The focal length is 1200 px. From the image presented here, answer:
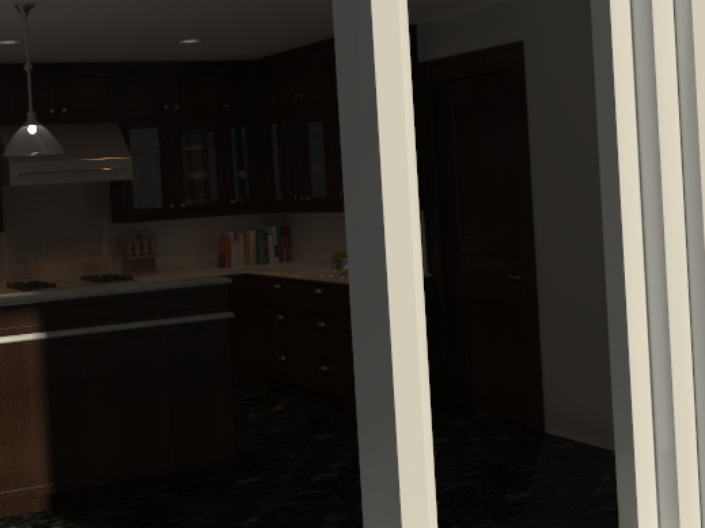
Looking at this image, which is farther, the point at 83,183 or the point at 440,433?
the point at 83,183

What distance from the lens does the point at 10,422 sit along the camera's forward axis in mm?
5859

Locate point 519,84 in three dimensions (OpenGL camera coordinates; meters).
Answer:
(0.99, 1.07, -7.16)

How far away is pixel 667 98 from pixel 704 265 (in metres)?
0.38

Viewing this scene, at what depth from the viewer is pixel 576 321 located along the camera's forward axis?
22.8ft

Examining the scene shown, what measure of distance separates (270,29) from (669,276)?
17.7 feet

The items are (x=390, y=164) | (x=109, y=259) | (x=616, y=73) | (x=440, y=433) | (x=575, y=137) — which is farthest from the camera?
(x=109, y=259)

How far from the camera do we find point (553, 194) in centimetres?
703

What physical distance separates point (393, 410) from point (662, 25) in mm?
1083

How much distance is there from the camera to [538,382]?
7.27 metres

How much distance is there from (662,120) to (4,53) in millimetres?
6292

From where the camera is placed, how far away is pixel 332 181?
871cm

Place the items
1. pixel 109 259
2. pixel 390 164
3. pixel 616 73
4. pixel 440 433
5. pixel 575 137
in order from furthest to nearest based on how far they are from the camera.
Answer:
1. pixel 109 259
2. pixel 440 433
3. pixel 575 137
4. pixel 616 73
5. pixel 390 164

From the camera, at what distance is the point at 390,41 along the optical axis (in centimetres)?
238

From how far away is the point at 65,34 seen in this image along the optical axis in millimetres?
7352

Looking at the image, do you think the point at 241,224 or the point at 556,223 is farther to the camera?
the point at 241,224

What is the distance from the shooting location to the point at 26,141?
6004mm

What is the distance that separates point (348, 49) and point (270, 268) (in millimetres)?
7074

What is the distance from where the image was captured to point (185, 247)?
385 inches

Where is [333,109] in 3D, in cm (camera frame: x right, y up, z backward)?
(-14, 112, -860)

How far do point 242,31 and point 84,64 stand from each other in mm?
1764

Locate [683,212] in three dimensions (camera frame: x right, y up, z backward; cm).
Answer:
(75, 12, -279)

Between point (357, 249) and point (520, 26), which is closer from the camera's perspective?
point (357, 249)
